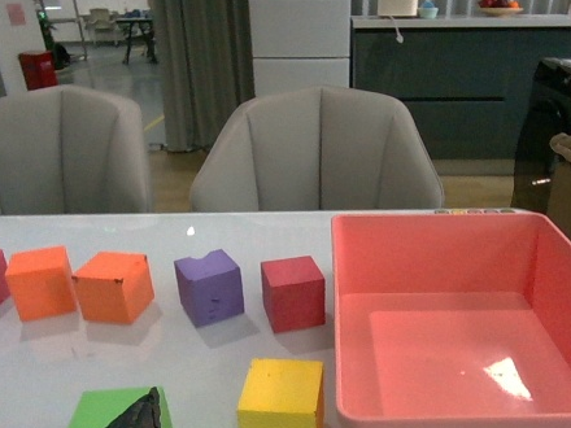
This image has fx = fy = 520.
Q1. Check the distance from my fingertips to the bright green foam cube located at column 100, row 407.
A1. 332 mm

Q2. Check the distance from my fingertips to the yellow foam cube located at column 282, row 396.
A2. 298 mm

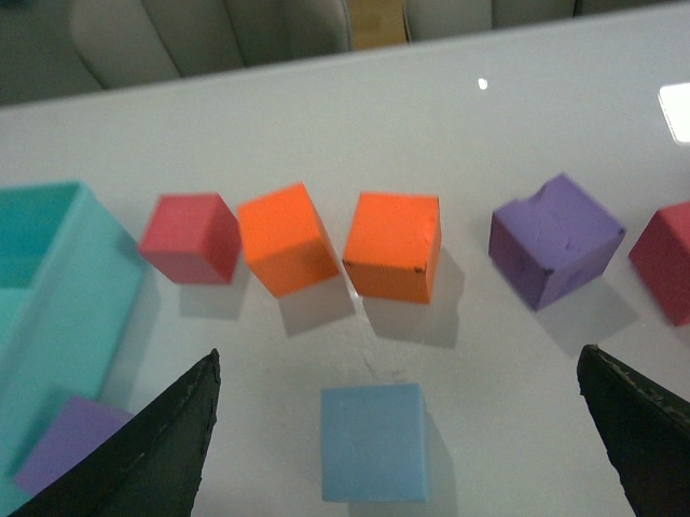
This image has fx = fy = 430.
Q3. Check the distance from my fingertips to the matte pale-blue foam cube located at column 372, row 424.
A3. 156 mm

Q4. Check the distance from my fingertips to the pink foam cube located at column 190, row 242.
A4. 282 mm

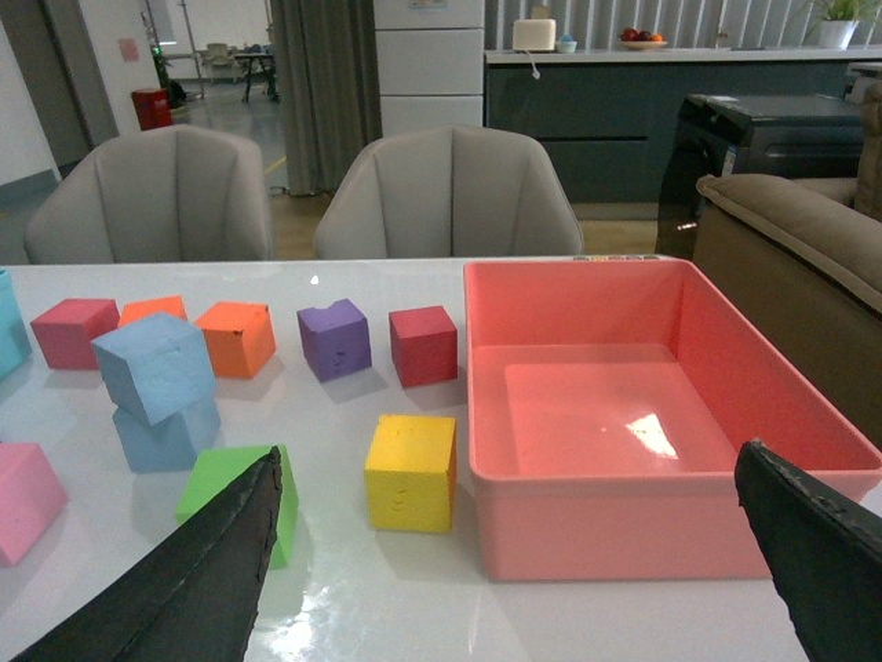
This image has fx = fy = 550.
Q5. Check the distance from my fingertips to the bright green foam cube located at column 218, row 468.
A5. 332 mm

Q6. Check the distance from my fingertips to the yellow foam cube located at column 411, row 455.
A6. 297 mm

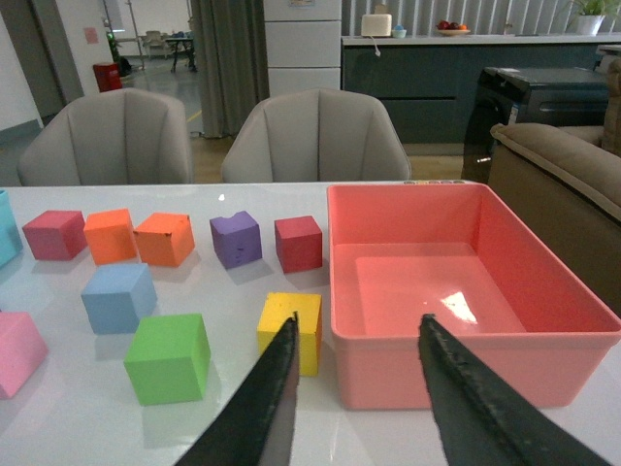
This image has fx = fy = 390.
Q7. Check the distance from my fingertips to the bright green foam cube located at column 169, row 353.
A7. 301 mm

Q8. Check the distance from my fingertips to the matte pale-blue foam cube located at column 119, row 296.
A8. 407 mm

